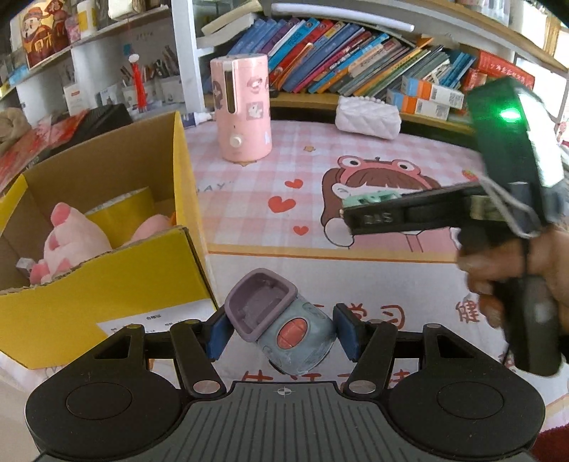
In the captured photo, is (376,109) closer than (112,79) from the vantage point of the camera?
Yes

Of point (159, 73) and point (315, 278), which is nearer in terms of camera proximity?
point (315, 278)

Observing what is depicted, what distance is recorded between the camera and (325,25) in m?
0.42

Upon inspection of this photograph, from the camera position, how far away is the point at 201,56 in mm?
451

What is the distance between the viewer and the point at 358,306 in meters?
0.22

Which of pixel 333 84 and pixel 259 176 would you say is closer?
pixel 259 176

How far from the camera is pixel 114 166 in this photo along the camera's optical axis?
26.0 cm

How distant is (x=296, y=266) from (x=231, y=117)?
0.753 ft

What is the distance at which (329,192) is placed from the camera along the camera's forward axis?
0.34 m

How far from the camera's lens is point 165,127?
25.2 centimetres

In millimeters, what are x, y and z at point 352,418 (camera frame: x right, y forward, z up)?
(15, 49, -39)

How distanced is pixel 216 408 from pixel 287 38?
0.63m

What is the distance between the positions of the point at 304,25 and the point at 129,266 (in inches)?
22.81

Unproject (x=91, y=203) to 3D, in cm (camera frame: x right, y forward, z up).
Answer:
(-26.1, 28.4, 5.7)

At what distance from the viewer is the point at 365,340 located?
0.10 metres

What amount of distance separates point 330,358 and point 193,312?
0.11 metres

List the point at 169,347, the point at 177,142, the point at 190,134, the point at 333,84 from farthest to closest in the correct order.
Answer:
the point at 333,84
the point at 190,134
the point at 177,142
the point at 169,347

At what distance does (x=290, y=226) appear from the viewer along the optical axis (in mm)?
291

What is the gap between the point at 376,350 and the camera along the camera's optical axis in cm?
7.7

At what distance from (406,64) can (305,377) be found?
62.7cm

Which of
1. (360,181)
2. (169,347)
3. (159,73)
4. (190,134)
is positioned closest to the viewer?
(169,347)

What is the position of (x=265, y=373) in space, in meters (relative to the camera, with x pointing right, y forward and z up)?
(-0.016, 0.184, -0.097)

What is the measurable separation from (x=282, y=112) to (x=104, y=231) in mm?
448
